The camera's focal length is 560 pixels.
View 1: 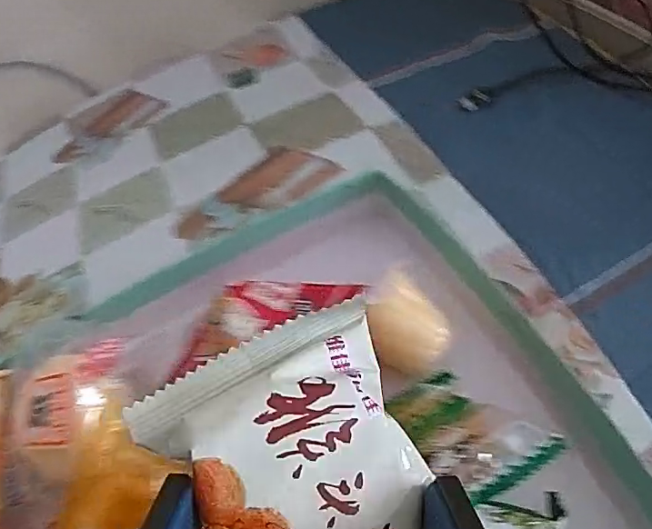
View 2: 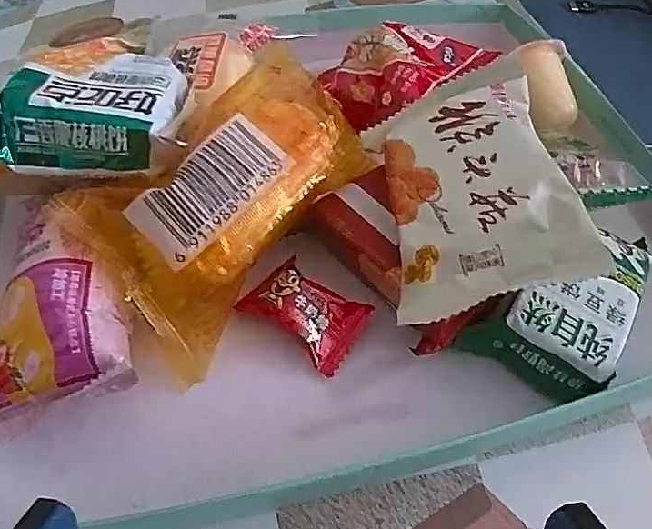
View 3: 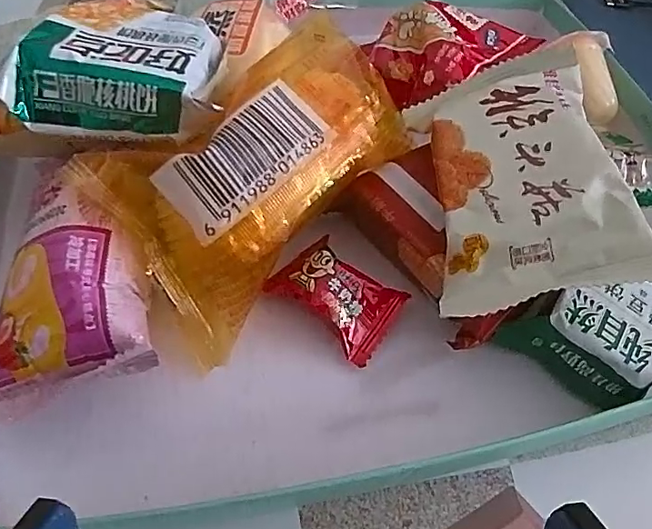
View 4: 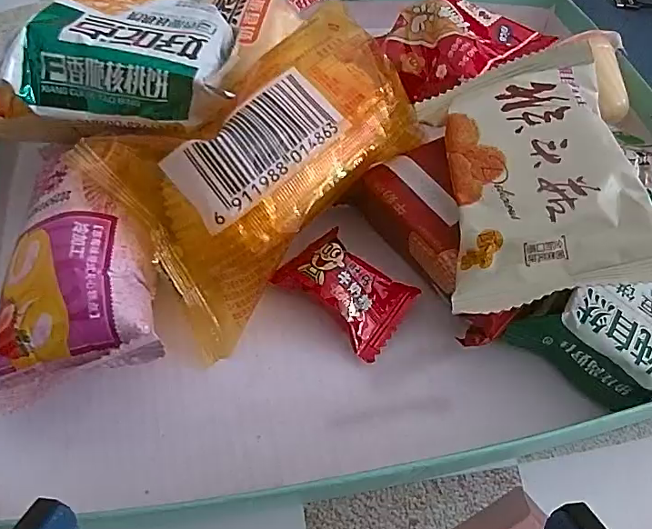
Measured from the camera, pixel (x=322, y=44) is 16.7 cm away.
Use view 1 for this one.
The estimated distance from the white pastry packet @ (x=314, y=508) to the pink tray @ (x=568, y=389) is 12.9 cm.
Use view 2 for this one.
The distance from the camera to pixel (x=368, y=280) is 19.7 cm.
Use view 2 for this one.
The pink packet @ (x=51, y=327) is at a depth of 15.0 cm.
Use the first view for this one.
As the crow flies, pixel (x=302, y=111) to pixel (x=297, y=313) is 20.7 cm.
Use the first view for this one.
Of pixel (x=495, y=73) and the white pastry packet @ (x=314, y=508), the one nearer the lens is the white pastry packet @ (x=314, y=508).
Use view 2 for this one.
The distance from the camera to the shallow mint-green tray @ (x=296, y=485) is 14.0 cm.
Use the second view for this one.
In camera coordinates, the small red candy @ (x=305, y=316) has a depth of 18.3 cm.
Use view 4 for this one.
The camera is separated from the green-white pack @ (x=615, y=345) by 15.2 cm.
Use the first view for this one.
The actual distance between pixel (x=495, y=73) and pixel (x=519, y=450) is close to 30.2 cm.
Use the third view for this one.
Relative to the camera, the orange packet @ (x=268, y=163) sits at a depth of 15.2 cm.
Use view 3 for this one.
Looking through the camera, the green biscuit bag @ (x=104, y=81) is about 14.8 cm away.
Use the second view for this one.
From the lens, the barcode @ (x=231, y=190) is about 16.4 cm away.
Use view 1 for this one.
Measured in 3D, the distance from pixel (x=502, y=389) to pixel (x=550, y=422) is 2.5 cm.
